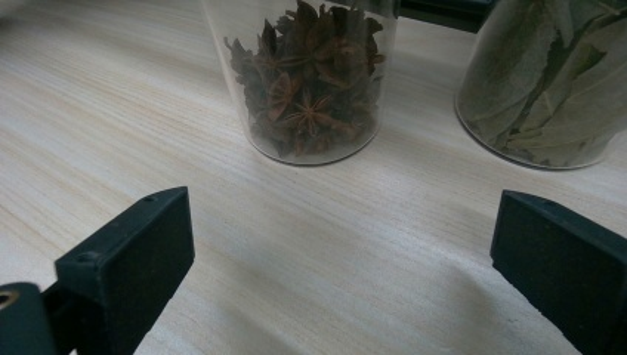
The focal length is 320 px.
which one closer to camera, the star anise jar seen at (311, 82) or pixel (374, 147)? The star anise jar seen at (311, 82).
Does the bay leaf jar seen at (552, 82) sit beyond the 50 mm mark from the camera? Yes.
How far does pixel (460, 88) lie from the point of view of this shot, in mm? 143 mm.
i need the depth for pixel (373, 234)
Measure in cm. 11.6 cm.
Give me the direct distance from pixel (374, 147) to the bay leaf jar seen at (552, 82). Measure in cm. 6.4 cm.
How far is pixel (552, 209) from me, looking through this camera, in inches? 2.8 in.
